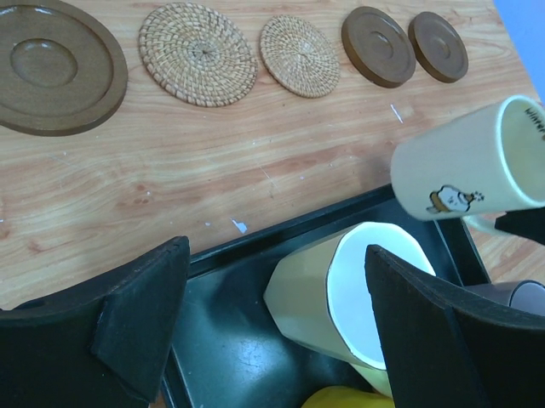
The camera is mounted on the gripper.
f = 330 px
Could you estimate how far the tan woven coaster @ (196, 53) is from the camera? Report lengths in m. About 0.298 metres
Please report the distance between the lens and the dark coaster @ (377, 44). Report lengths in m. About 0.410 metres
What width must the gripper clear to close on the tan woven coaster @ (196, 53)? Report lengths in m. About 0.107 metres
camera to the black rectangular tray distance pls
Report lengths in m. About 0.249 metres
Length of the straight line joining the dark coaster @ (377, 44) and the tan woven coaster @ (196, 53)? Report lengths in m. About 0.236 metres
